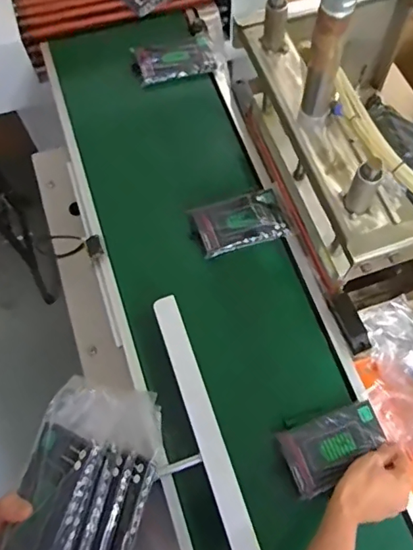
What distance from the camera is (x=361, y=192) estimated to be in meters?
0.521

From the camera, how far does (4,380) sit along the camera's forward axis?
1.539 meters

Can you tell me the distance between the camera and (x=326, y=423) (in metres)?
0.620

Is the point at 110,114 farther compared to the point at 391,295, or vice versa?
the point at 110,114

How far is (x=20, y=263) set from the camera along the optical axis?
153.0 centimetres

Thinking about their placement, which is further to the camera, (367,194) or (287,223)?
(287,223)

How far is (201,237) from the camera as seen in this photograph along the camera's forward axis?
0.729 m

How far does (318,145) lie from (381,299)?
31.6 cm

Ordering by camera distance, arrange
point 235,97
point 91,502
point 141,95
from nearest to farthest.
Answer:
point 91,502 → point 235,97 → point 141,95

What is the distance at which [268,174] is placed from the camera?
79.1 cm

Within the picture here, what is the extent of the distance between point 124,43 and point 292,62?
0.455 m

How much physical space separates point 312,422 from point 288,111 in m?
0.396

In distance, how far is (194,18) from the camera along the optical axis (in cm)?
89.9

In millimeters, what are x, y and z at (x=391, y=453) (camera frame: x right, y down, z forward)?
(231, 222, 593)

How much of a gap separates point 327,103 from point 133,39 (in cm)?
55.0

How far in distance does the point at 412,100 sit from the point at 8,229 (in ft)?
4.165

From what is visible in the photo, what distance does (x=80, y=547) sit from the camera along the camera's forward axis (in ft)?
1.441

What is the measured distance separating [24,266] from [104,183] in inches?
24.93

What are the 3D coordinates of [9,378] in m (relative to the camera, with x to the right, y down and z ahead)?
(-0.602, 0.317, 1.541)

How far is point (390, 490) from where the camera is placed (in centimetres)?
53.9

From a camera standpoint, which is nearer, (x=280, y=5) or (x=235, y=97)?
(x=280, y=5)

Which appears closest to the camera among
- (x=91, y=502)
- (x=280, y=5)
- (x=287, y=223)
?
(x=91, y=502)

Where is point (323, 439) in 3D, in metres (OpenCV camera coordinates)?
(0.150, 0.209, 0.613)
